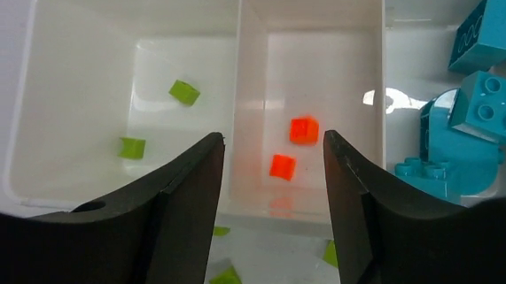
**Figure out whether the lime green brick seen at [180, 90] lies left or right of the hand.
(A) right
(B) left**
B

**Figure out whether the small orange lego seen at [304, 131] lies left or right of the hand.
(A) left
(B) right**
B

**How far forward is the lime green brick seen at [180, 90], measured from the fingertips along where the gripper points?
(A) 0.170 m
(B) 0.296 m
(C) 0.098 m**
C

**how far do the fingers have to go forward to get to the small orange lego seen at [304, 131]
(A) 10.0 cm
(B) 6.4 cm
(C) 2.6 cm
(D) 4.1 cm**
B

